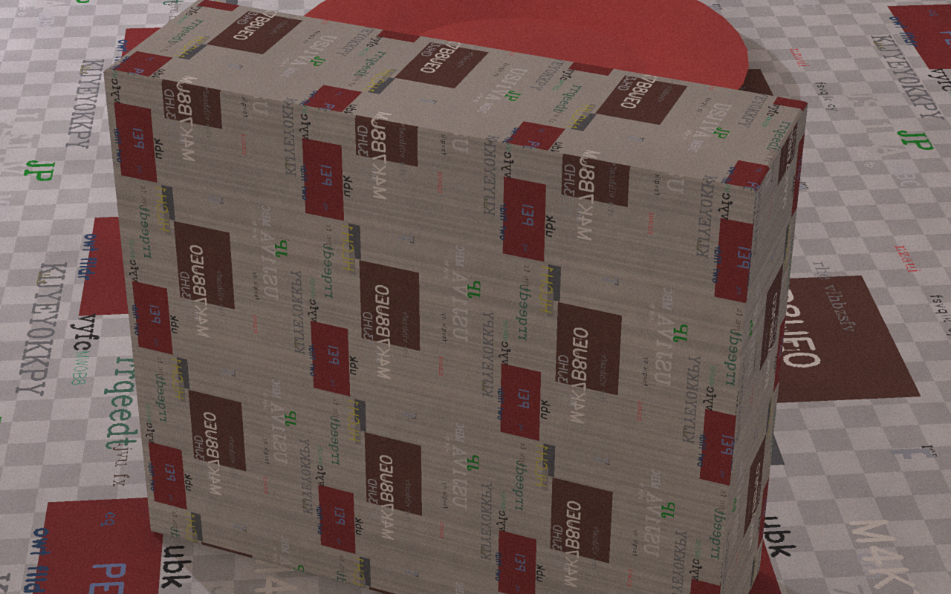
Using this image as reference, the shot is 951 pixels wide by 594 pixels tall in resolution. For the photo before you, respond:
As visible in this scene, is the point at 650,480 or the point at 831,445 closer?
the point at 650,480

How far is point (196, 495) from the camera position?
679mm

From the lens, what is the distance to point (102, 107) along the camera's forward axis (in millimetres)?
988

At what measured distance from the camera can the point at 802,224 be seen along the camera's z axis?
2.916 ft

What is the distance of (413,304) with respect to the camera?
602 mm

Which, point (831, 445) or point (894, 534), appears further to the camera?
point (831, 445)

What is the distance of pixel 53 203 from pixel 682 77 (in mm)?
322

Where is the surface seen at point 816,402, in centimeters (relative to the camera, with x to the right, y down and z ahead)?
(13.3, 4.1, 76.8)

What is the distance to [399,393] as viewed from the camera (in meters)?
0.621

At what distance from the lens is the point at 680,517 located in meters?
0.603

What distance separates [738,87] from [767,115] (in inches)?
15.82

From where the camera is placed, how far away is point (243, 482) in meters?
0.667

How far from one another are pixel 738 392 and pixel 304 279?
14.0 cm

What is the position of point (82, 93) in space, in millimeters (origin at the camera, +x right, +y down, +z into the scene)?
(-200, -104, 1001)

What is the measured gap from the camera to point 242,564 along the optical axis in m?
0.682

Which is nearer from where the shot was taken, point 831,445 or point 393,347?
point 393,347

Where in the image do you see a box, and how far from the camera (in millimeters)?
(451, 307), 597 millimeters

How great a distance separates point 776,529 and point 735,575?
2.70 inches
